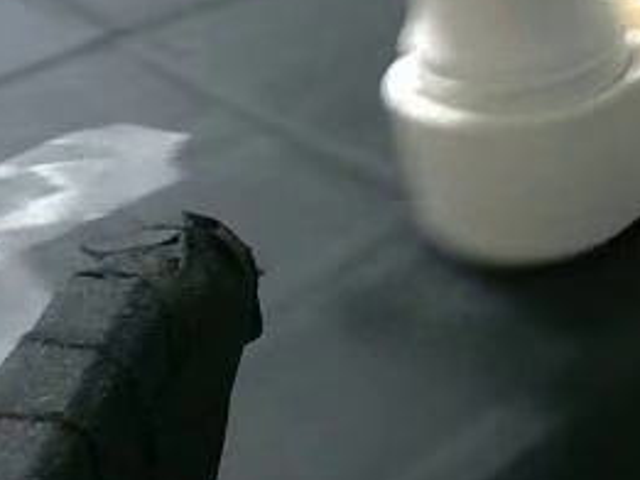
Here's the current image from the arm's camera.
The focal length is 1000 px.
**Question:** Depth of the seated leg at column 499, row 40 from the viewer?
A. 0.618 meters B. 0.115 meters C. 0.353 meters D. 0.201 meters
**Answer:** D.

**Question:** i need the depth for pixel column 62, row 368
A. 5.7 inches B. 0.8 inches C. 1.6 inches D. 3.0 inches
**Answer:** D.

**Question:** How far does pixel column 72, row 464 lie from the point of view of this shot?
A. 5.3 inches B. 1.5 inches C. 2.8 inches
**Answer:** C.

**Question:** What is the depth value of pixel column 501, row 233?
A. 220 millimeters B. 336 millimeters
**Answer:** A.

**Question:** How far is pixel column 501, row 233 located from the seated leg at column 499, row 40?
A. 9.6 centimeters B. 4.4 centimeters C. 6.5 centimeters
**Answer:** B.

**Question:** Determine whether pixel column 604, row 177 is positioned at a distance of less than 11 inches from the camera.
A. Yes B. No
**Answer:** A.

